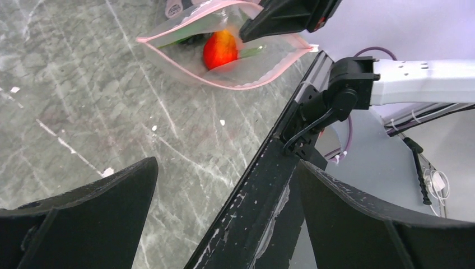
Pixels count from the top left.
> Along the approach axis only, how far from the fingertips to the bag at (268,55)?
about 21.2 centimeters
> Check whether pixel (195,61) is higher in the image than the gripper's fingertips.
yes
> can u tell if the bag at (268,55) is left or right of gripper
right
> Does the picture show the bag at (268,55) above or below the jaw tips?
above
